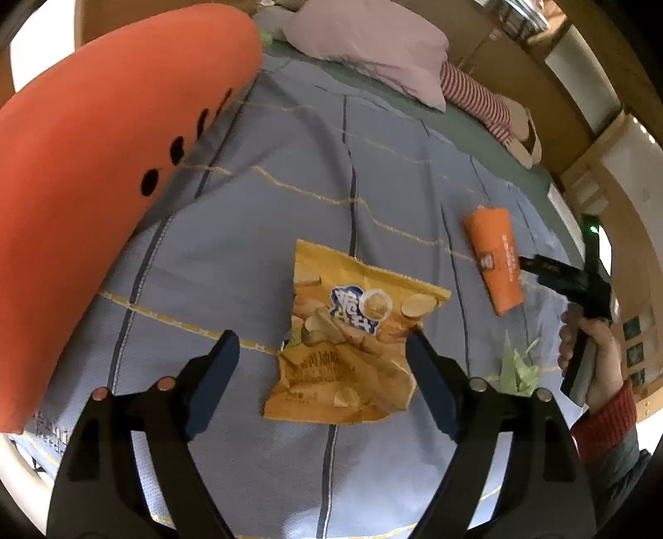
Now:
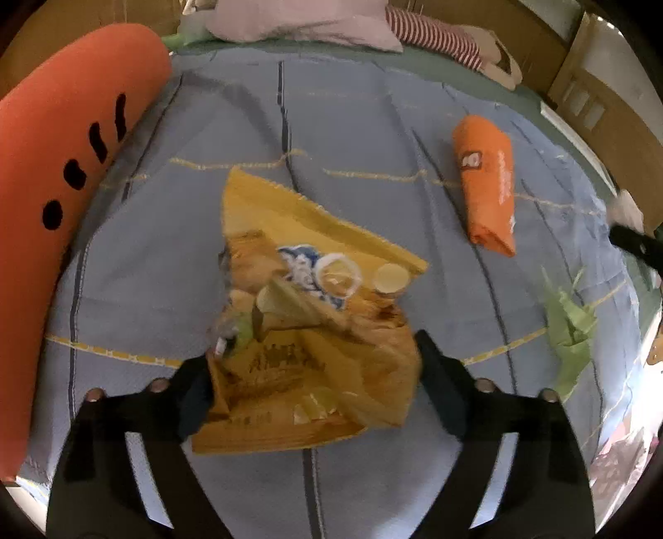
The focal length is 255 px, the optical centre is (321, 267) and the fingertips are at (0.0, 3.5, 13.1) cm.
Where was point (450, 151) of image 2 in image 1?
[462, 229]
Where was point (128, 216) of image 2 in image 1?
[210, 207]
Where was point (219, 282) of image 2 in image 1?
[290, 289]
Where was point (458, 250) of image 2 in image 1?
[451, 304]
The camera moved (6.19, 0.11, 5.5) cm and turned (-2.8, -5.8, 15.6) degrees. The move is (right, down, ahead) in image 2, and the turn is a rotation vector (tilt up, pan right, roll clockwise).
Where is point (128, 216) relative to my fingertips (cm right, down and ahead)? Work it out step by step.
Match in image 1: (210, 207)
Lens distortion: too large to triangulate
Estimated depth ≈ 15.0 cm
Right of the camera ≈ -14.8 cm
Down from the camera ≈ -3.9 cm
Offset = (right, down, depth) − fingertips = (-14.8, -3.9, 15.0) − (0.0, 3.5, 13.1) = (-14.8, -7.4, 1.9) cm
Would the fingertips close on that exact spot? no
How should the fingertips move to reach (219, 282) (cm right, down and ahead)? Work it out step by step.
Match in image 1: (290, 289)
Lens distortion: small
Without the rotation = (290, 289) rotated by (2.8, 5.8, -15.6) degrees = (321, 281)
Disparity in x = 321 − 219 = 102 px
Pixels from centre = 321 − 321 = 0 px
Depth = (focal length × move right − pixels from centre × move ahead) / disparity = (255 × 6.19 − 0 × 5.5) / 102 = (1578.45 − 0) / 102 = 1578.45 / 102 = 15.5 cm
Right of the camera ≈ -6.6 cm
Down from the camera ≈ 1.0 cm
Offset = (right, down, depth) − fingertips = (-6.6, 1.0, 15.5) − (0.0, 3.5, 13.1) = (-6.6, -2.5, 2.4) cm
Would the fingertips close on that exact spot? no
